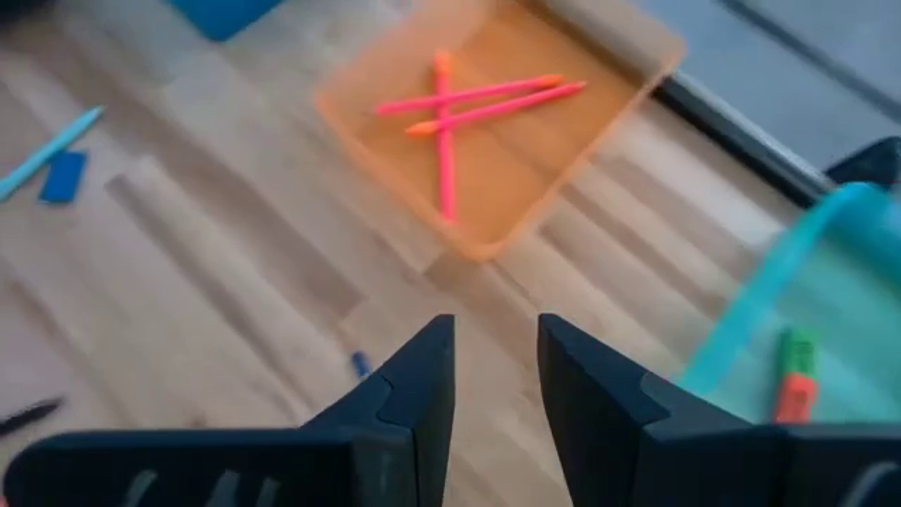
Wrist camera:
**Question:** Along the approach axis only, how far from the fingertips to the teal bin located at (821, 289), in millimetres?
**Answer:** 253 mm

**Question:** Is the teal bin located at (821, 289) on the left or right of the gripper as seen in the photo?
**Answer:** Right

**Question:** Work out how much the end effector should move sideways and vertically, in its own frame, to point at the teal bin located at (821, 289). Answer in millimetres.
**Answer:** 294 mm to the right; 106 mm down

